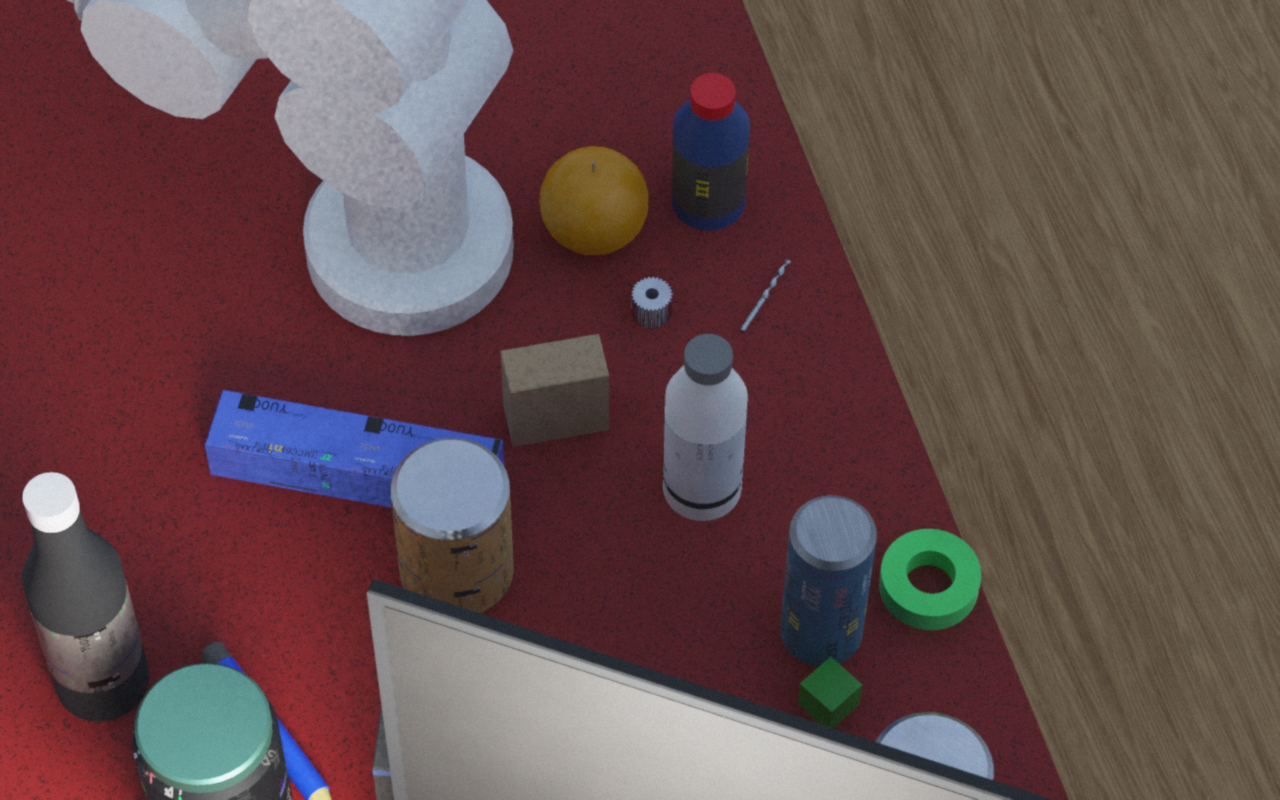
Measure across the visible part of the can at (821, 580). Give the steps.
Physical size ≈ 5.2 cm
Endpoints: (785, 577), (869, 585)
Apparent size = √((869 - 785)² + (585 - 577)²) = 84 px
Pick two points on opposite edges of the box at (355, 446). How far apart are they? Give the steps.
Physical size ≈ 5.6 cm
Endpoints: (346, 498), (361, 415)
Apparent size = √((361 - 346)² + (498 - 415)²) = 84 px
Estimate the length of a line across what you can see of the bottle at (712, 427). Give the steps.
Physical size ≈ 5.1 cm
Endpoints: (665, 426), (745, 428)
Apparent size = √((745 - 665)² + (428 - 426)²) = 80 px
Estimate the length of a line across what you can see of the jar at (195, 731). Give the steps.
Physical size ≈ 8.4 cm
Endpoints: (134, 731), (279, 731)
Apparent size = 279 - 134 = 145 px
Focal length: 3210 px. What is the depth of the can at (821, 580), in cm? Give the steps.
Depth = focal length × physical size / apparent size = 3210 × 5.2 / 84 = 198.7 cm
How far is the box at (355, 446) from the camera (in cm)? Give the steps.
Depth = focal length × physical size / apparent size = 3210 × 5.6 / 84 = 214.0 cm
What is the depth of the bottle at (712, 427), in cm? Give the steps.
Depth = focal length × physical size / apparent size = 3210 × 5.1 / 80 = 204.6 cm
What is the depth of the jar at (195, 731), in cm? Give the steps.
Depth = focal length × physical size / apparent size = 3210 × 8.4 / 145 = 186.0 cm
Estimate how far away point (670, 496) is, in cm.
211.0
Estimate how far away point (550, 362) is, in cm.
209.9
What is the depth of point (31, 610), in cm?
193.7
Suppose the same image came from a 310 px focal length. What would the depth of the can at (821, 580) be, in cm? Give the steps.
Depth = focal length × physical size / apparent size = 310 × 5.2 / 84 = 19.2 cm
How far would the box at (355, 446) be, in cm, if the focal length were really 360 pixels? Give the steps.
Depth = focal length × physical size / apparent size = 360 × 5.6 / 84 = 24.0 cm
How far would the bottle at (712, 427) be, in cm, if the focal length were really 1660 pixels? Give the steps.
Depth = focal length × physical size / apparent size = 1660 × 5.1 / 80 = 105.8 cm
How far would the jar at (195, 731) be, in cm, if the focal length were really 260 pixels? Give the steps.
Depth = focal length × physical size / apparent size = 260 × 8.4 / 145 = 15.1 cm
